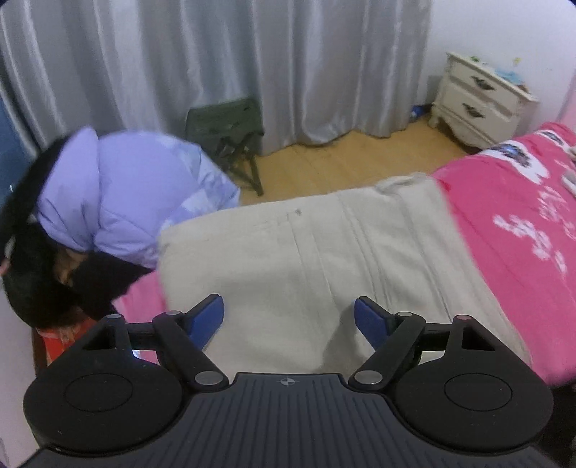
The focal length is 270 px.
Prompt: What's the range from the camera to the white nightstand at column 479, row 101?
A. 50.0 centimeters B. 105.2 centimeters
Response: B. 105.2 centimeters

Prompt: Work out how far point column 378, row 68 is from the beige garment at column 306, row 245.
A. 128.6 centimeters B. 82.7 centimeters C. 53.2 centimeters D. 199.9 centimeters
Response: A. 128.6 centimeters

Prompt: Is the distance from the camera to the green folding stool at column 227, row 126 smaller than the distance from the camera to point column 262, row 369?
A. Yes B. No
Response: B. No

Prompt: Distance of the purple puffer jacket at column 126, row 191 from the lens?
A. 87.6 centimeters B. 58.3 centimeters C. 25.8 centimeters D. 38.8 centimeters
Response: D. 38.8 centimeters

